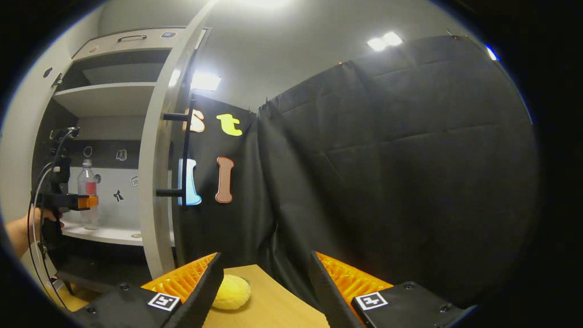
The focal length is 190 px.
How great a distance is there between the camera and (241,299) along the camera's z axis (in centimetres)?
44.0

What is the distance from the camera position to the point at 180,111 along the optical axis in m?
0.363

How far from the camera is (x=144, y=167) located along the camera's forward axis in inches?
5.31

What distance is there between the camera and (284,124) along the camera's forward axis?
49.35 inches

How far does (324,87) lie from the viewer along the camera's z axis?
1.046 meters

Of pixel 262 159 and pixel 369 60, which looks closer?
pixel 369 60

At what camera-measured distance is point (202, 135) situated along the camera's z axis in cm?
97.8

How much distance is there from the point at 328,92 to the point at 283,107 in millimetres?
391

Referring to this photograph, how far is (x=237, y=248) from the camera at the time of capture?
3.200 feet

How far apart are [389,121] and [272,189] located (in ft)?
2.827

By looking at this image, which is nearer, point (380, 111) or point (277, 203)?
point (380, 111)

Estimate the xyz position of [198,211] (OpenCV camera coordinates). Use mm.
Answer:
(-499, 289, 841)

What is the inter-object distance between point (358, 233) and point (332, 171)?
1.274 feet

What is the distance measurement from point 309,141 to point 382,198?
0.559 m

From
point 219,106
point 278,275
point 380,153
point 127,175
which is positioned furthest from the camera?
point 219,106

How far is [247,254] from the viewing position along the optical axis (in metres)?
1.014

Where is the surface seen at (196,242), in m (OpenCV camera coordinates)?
(-0.508, 0.487, 0.798)
